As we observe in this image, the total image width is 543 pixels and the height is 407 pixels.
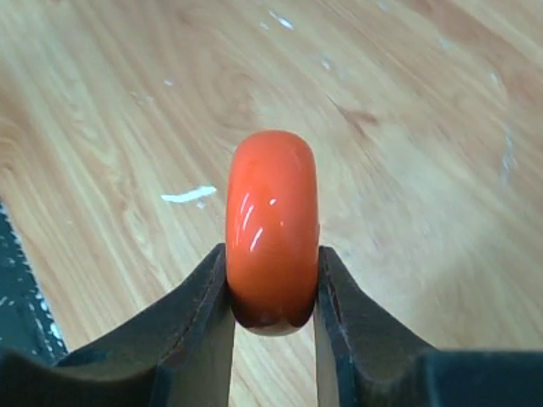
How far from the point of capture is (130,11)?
0.34 metres

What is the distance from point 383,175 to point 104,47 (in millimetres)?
212

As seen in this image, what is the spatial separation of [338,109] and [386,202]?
0.177ft

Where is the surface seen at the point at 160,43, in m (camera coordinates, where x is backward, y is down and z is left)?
(-0.326, -0.098, 0.067)

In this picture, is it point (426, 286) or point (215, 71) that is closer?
point (426, 286)

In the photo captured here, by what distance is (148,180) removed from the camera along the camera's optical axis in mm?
304

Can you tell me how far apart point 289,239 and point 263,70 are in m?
0.20

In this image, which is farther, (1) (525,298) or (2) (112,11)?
(2) (112,11)

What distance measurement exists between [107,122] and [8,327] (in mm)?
136

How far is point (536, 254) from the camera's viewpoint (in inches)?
8.02

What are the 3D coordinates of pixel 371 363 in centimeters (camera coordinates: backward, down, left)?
(-7.3, 2.2, -1.4)

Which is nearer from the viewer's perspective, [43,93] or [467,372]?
[467,372]

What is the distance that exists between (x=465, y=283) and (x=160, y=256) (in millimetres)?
157

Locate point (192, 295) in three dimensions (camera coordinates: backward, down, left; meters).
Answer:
(-0.107, 0.018, 0.016)

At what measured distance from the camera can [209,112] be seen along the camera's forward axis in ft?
0.97

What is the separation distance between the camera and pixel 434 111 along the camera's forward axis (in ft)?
0.78

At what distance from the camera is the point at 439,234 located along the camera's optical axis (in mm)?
223

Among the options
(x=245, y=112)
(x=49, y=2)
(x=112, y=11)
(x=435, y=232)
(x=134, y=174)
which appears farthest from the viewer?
(x=49, y=2)

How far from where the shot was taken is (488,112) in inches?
8.84

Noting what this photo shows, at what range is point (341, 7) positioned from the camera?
0.27 meters

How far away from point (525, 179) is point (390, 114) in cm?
6.7

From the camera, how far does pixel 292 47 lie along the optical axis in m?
0.28

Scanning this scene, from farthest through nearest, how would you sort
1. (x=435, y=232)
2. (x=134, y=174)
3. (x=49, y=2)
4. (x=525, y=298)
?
(x=49, y=2) > (x=134, y=174) > (x=435, y=232) > (x=525, y=298)
